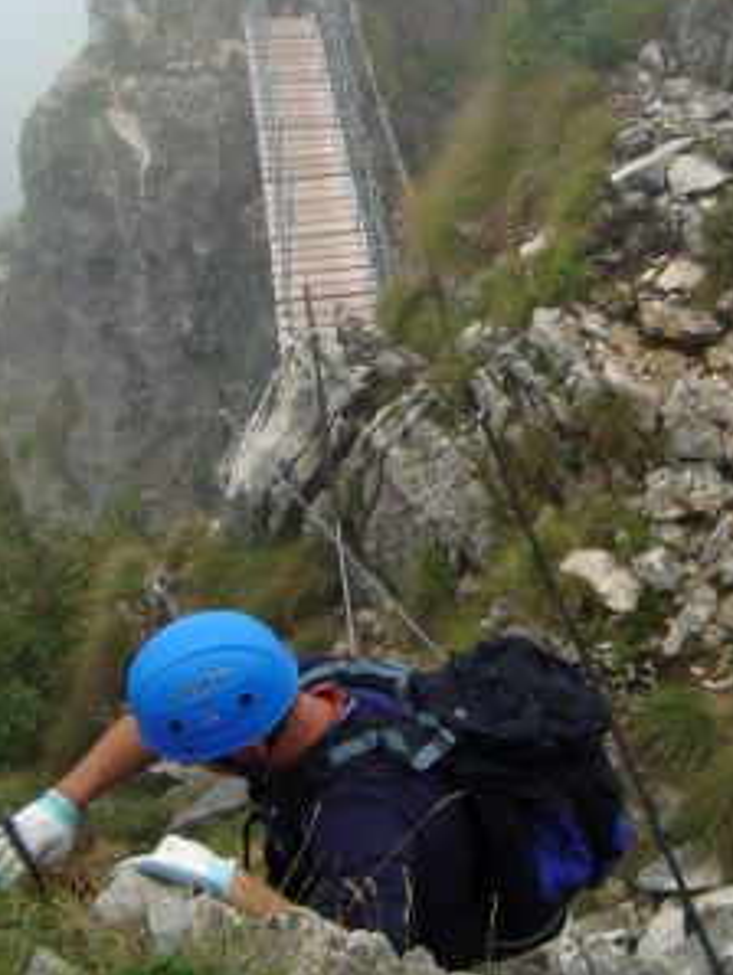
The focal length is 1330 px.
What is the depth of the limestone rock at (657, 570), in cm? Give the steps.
Opposite edges: (631, 569), (683, 569)
Real span ≈ 32.5 cm
Span in the image = 683 - 631 = 52 px
Distance = focal length * real span / span in the image = 1330 * 32.5 / 52 = 831.2 cm
